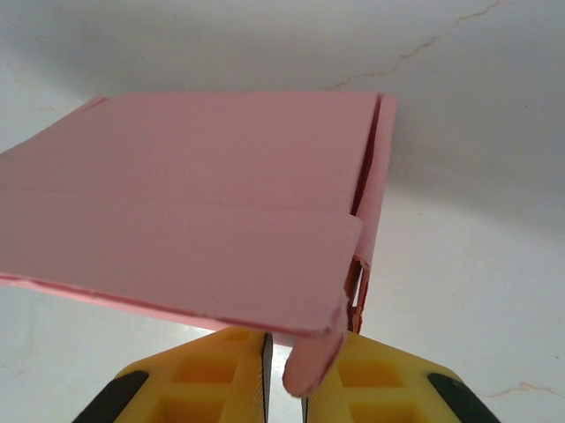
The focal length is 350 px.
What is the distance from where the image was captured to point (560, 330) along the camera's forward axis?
0.15 metres

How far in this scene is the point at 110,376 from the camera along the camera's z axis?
0.750 ft

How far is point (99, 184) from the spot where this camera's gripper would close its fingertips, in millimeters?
73

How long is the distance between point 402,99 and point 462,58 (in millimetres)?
31

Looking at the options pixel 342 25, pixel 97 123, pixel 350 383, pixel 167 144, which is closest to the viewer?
pixel 350 383

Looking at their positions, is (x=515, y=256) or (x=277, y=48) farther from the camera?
(x=277, y=48)

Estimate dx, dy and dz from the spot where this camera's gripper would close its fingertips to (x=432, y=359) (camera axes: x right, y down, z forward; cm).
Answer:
(7.3, 3.9, 7.5)

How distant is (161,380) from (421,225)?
0.14 m

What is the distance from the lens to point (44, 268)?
0.258 ft

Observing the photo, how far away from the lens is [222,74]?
0.20 metres

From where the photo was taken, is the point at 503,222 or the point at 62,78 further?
the point at 62,78

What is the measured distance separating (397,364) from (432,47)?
153 millimetres

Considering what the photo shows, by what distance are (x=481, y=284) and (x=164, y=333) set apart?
17.9 centimetres

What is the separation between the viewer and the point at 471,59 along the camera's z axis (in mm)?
158

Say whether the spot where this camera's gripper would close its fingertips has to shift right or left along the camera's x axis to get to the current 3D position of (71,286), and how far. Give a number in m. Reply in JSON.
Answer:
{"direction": "left", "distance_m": 0.046}

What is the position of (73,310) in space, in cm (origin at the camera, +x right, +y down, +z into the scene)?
(-14.2, 6.8, 23.6)

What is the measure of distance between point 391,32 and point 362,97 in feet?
0.13

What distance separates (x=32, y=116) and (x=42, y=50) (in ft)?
0.15

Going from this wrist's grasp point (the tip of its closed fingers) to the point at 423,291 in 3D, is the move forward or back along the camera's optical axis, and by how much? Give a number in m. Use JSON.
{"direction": "forward", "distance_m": 0.075}

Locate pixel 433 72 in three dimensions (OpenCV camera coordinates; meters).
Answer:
(0.072, -0.066, 0.164)

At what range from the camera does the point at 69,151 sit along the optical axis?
130 mm

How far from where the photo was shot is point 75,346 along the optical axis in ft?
0.78

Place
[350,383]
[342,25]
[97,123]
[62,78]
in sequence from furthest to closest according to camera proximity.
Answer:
[62,78], [342,25], [97,123], [350,383]

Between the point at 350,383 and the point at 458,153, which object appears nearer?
the point at 350,383

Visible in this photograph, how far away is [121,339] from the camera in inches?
8.84

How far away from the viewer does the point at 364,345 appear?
74mm

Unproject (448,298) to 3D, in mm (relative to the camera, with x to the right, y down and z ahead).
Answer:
(80, 42, 165)
